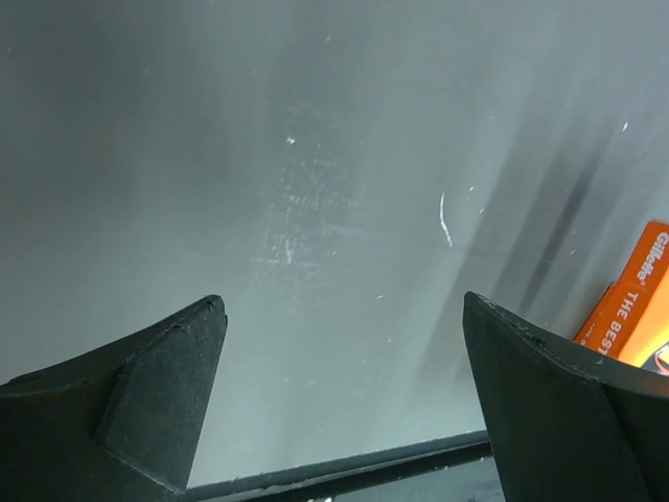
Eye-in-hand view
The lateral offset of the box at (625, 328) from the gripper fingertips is 17 cm to the right.
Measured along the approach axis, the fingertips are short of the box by 4 cm.
